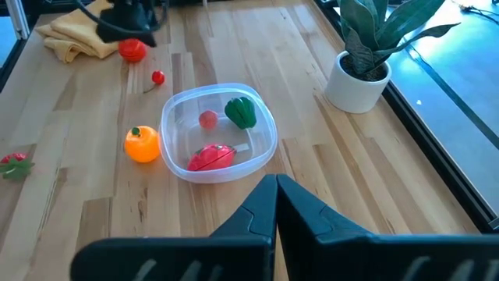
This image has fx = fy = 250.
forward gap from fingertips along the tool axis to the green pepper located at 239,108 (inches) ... 12.3
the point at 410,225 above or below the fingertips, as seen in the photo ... below
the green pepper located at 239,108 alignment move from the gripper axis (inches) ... left: 1.2, then down: 1.5
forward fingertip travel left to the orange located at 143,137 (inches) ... 10.0
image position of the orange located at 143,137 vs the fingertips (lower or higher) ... higher
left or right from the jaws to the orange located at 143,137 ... left
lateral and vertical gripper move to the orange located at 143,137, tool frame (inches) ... left: 6.8, then down: 2.7
